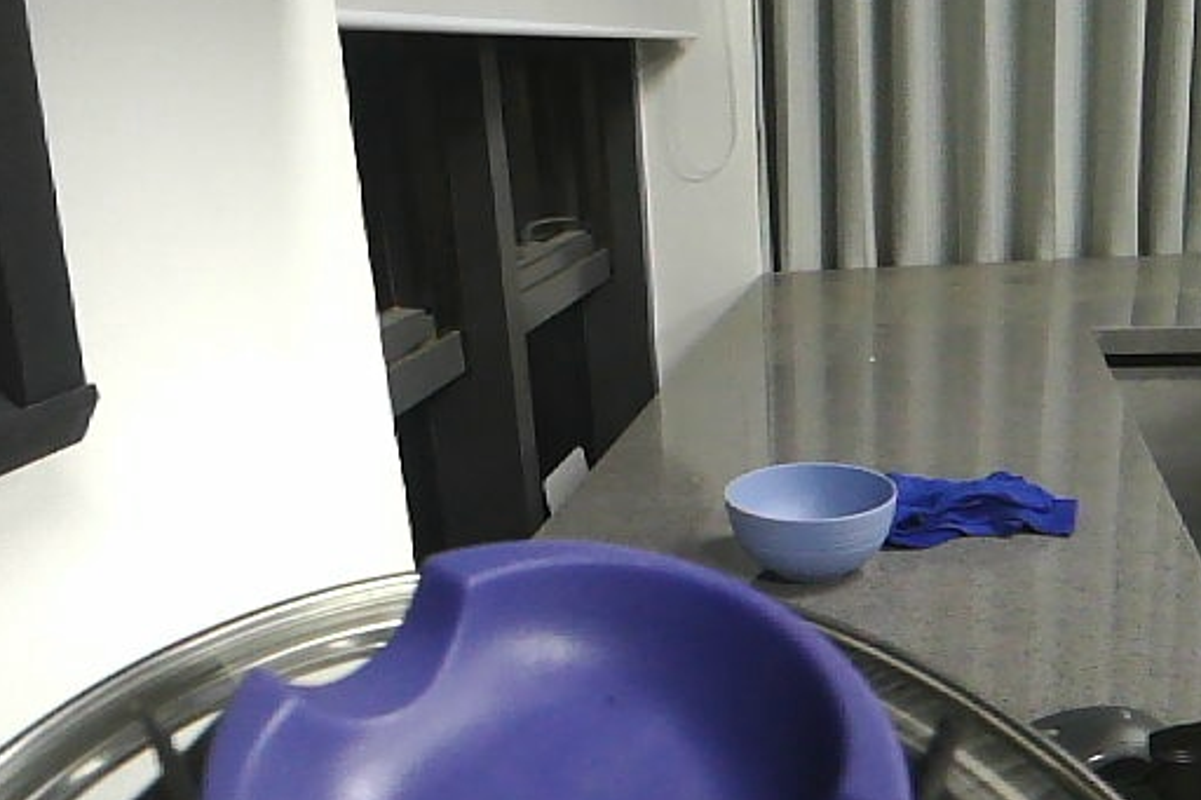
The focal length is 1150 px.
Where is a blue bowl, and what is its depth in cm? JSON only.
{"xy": [810, 519], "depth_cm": 103.0}
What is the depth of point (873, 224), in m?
2.50
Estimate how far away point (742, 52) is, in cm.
242.4
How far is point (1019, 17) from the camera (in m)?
2.28
